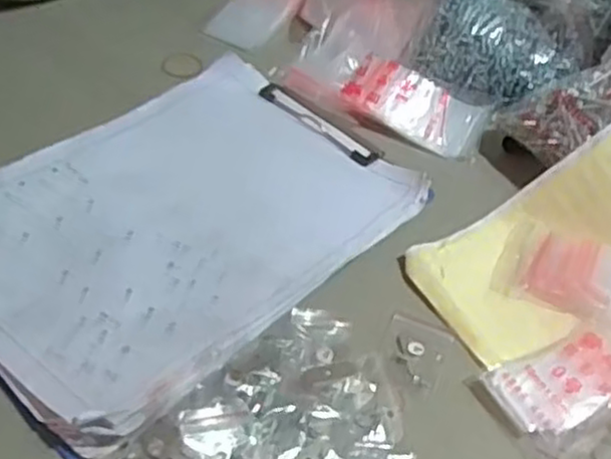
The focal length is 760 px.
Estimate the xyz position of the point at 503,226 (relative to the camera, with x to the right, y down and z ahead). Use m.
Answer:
(0.140, -0.002, 0.531)

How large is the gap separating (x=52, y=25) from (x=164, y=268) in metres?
0.345

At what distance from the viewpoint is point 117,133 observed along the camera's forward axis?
556mm

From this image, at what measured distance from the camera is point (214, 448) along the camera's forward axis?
0.388 meters

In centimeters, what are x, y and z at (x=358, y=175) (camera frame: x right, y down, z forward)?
(3.9, -3.9, 54.9)

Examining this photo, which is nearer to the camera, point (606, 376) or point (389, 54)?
point (606, 376)

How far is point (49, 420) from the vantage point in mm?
400

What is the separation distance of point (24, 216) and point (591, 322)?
36.5 cm

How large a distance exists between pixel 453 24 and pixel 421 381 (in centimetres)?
30.6

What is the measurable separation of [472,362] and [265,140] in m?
0.225

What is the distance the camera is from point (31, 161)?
0.521 metres

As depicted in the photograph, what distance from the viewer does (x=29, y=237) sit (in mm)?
479

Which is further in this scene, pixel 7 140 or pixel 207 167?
pixel 7 140

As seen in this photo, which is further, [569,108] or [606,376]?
[569,108]

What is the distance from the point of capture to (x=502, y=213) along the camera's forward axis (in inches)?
21.11

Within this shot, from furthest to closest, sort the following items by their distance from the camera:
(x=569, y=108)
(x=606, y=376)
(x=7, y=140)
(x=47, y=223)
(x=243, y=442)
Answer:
(x=7, y=140) > (x=569, y=108) > (x=47, y=223) > (x=606, y=376) > (x=243, y=442)

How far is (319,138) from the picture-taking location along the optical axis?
570 mm

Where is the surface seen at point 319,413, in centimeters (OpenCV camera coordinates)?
(0.8, 10.2, 42.0)

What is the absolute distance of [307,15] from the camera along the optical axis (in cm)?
67.9

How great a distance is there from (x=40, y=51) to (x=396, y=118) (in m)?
0.337

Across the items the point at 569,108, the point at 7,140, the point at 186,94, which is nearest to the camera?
the point at 569,108

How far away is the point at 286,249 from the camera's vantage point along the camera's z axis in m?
0.500

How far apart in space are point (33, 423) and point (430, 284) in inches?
9.76
